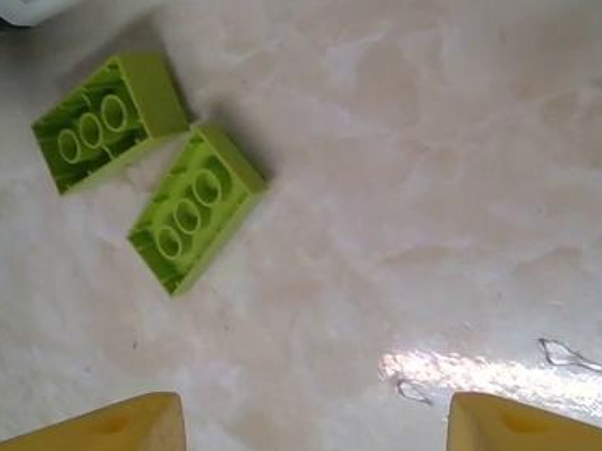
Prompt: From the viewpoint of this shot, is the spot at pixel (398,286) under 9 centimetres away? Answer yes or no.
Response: No.

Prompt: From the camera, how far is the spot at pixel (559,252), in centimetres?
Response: About 16.6 centimetres.

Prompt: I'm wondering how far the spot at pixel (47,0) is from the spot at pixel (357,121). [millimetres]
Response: About 110 millimetres.

